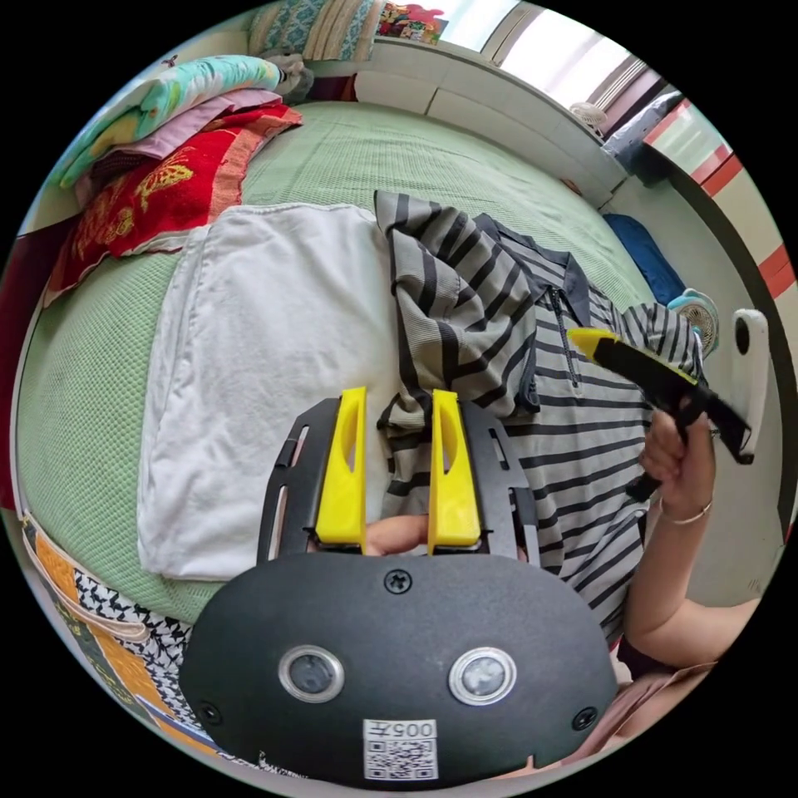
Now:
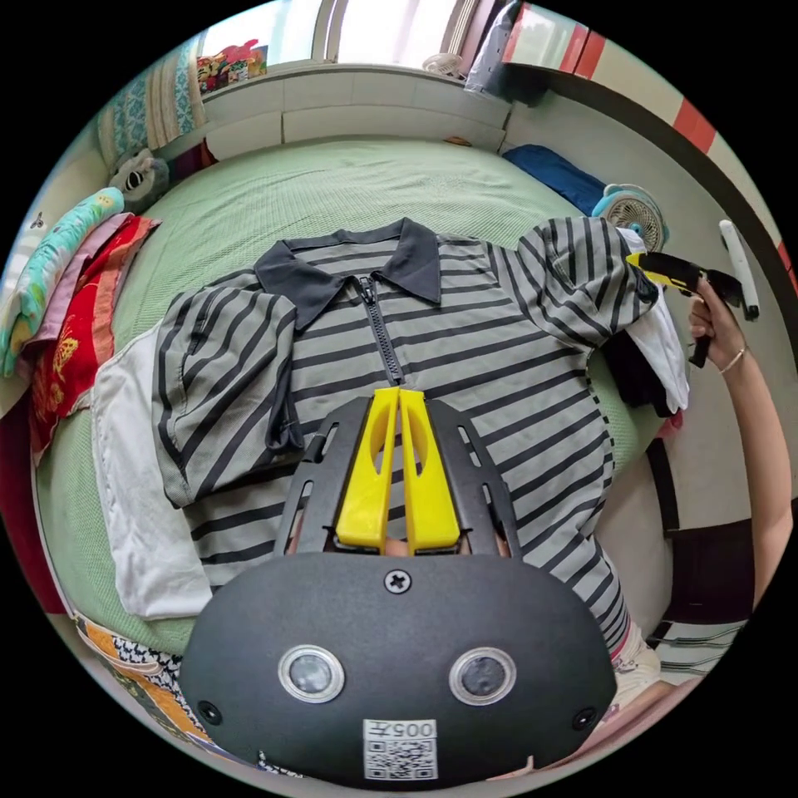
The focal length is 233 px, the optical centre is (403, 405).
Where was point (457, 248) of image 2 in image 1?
[595, 296]
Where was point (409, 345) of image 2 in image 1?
[578, 357]
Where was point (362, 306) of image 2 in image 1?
[553, 313]
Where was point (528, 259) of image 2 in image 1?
[632, 326]
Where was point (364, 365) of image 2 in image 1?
[557, 358]
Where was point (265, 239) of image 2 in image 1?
[459, 202]
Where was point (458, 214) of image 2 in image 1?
[589, 264]
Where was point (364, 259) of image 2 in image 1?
[546, 272]
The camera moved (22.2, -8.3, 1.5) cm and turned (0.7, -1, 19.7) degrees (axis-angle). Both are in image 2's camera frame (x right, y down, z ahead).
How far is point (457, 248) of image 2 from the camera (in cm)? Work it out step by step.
In image 1: (595, 296)
Lens distortion: too large to triangulate
Estimated depth ~ 35.0 cm
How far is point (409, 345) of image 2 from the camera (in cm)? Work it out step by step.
In image 1: (578, 357)
Lens distortion: too large to triangulate
Estimated depth ~ 27.1 cm
